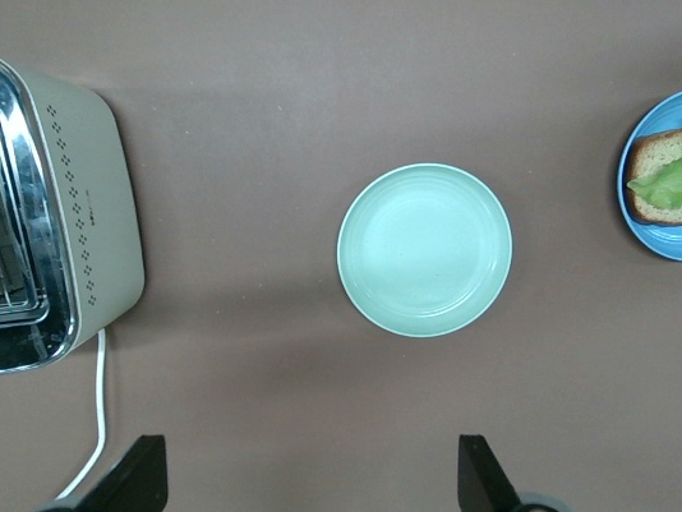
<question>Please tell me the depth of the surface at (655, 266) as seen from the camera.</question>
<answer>about 59.5 cm</answer>
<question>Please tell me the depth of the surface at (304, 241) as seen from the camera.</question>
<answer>about 57.2 cm</answer>
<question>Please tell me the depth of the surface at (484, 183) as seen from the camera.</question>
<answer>about 57.0 cm</answer>
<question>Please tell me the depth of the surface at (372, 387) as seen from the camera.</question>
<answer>about 60.5 cm</answer>
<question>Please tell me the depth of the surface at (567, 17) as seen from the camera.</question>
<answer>about 54.3 cm</answer>
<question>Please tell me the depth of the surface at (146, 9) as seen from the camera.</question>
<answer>about 52.2 cm</answer>
